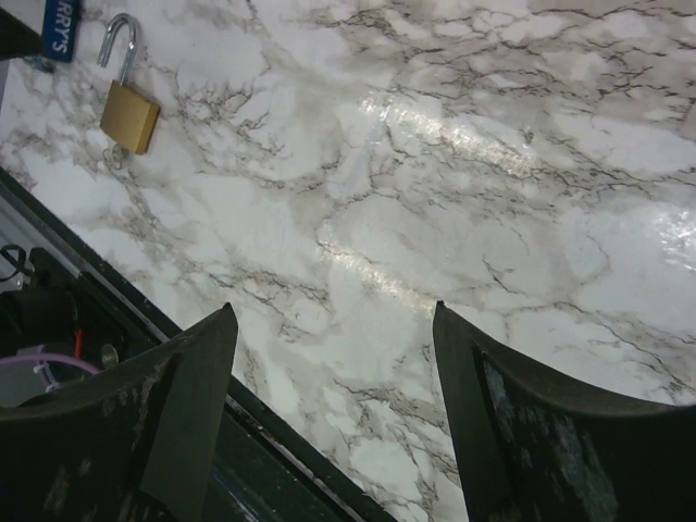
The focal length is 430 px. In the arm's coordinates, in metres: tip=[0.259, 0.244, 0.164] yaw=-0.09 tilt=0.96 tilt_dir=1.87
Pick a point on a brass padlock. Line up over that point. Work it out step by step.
Brass padlock: pixel (128, 119)
Where the gripper would land: (451, 288)
Error right in the image ≈ -0.301 m
Error up in the image ≈ 0.157 m
Image right, in the arm's axes = (cos(yaw), sin(yaw)) = (cos(-0.09), sin(-0.09)) = (0.996, -0.090)
Image up, in the arm's axes = (-sin(yaw), cos(yaw)) = (0.090, 0.996)
Move = error right × image right + error up × image up = -0.301 × (0.996, -0.090) + 0.157 × (0.090, 0.996) = (-0.286, 0.183) m
New position = tip + move = (0.259, 0.244) + (-0.286, 0.183) = (-0.027, 0.427) m
Distance to move = √((-0.286)² + 0.183²) = 0.340 m
Already lined up (within 0.02 m)? 0.340 ≥ 0.02, so no
